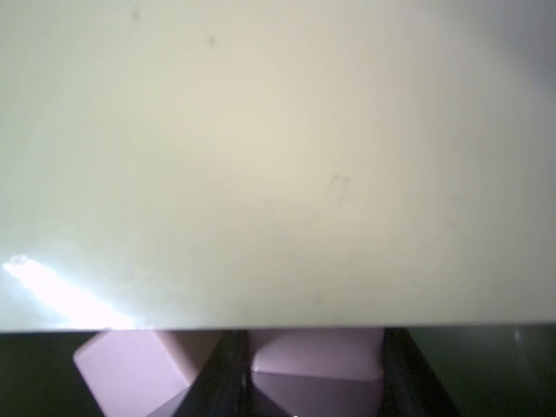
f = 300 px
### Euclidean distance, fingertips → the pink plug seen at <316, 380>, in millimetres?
About 9 mm.

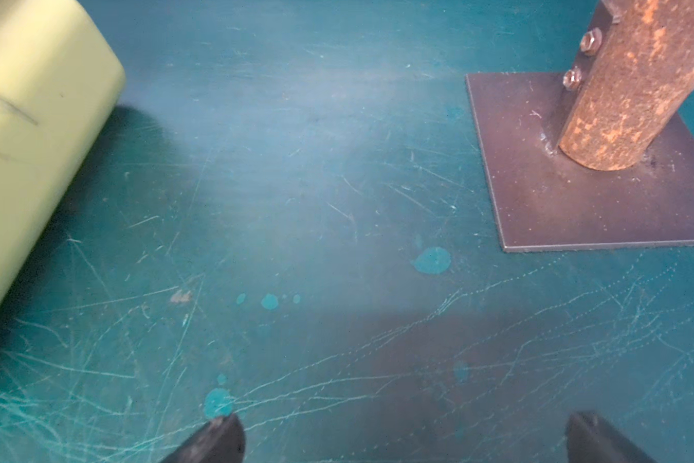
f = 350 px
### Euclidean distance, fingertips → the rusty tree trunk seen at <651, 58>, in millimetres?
About 205 mm.

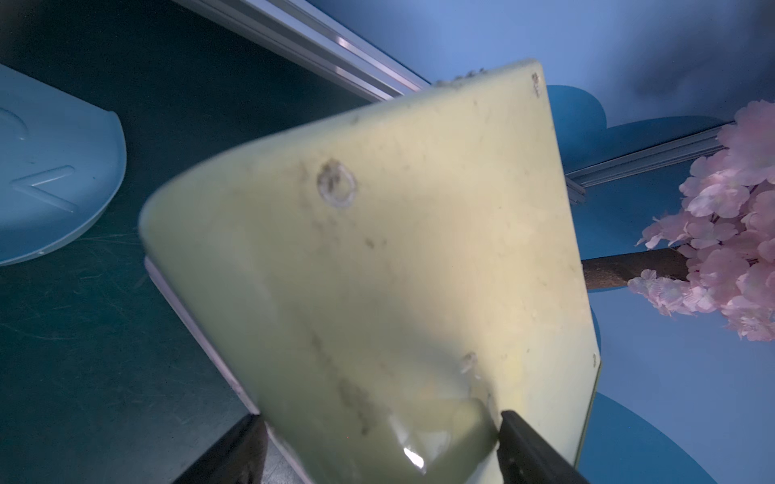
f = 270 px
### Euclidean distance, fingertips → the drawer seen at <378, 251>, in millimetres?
About 58 mm.

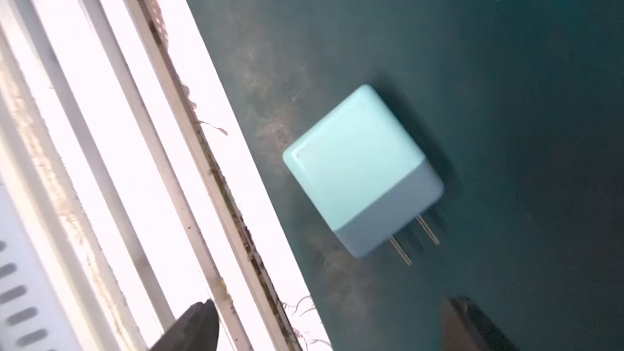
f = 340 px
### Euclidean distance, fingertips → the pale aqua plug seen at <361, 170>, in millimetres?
About 50 mm.

